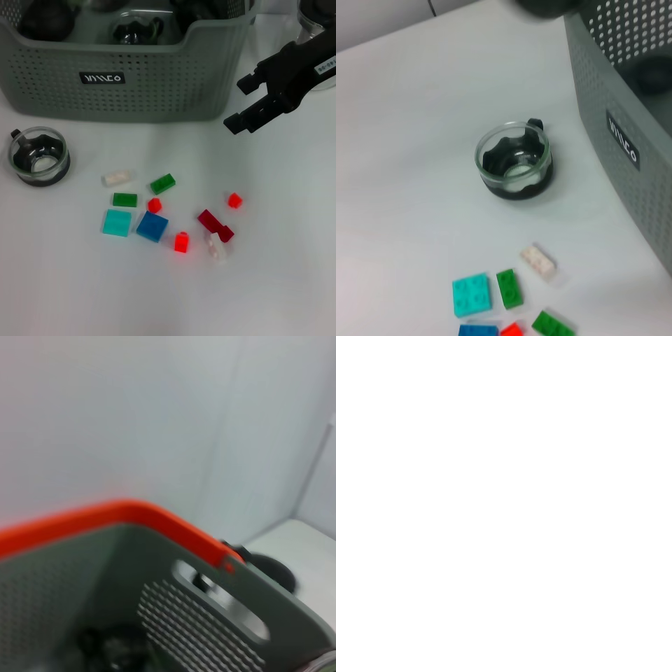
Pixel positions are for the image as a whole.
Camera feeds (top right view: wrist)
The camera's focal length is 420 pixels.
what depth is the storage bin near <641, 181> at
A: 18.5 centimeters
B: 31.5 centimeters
B
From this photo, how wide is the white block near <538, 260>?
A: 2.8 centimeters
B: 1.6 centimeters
B
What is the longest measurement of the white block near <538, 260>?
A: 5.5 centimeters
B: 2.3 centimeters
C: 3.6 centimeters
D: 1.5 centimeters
C
